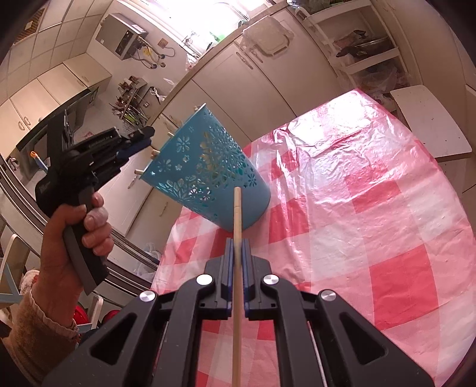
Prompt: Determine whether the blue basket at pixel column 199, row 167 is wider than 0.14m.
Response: no

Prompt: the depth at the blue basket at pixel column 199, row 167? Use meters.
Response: 0.20m

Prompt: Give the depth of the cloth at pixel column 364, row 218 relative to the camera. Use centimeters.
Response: 15cm

